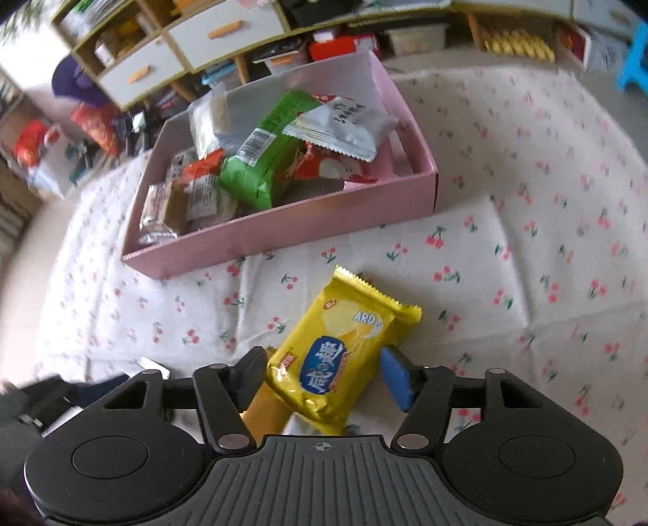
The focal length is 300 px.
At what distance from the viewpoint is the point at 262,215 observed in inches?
7.49

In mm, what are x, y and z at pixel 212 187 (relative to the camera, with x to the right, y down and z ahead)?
(-89, -62, 230)

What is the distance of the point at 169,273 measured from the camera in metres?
0.239

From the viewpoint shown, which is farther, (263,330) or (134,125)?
(134,125)

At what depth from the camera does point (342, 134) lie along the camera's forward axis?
0.181 m

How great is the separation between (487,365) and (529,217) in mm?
112

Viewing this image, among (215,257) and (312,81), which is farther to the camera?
(312,81)

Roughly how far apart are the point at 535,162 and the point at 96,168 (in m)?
1.743

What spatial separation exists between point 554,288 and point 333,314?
0.146 meters

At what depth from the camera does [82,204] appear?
1.294ft

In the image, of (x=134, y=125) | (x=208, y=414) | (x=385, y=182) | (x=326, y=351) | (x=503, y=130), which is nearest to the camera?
(x=208, y=414)

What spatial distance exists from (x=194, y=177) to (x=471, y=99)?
0.276 m

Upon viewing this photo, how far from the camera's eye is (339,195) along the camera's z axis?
0.180 metres

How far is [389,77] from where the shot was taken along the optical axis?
0.731 ft

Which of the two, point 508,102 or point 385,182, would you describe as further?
point 508,102

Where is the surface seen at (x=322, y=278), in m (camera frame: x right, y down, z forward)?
(-0.001, 0.010, 0.208)

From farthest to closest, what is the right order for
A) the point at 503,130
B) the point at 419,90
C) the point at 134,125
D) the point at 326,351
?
the point at 134,125 → the point at 419,90 → the point at 503,130 → the point at 326,351

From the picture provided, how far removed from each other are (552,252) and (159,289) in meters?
0.316

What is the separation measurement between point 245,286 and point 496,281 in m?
0.175

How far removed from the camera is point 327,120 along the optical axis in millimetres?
188

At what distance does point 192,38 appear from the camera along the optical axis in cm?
74.5

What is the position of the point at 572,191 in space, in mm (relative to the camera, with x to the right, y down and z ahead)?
(198, -60, 179)

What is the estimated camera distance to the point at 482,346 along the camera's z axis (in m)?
0.158
